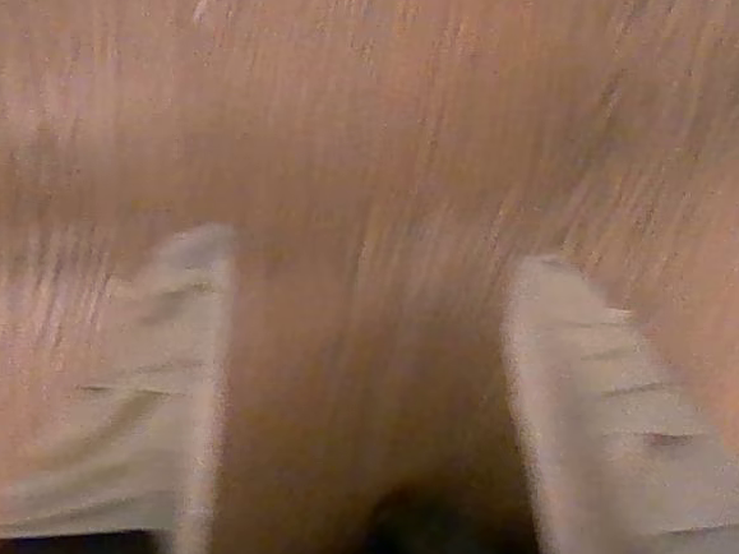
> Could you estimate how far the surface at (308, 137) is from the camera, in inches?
17.7 inches.
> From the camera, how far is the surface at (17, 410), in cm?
46.3 centimeters.
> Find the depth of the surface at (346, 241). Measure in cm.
50.8 centimeters.
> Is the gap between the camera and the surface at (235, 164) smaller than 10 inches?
No.
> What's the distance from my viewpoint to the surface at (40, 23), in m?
0.349 meters.
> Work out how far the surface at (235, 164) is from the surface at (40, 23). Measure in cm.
12.4 centimeters.
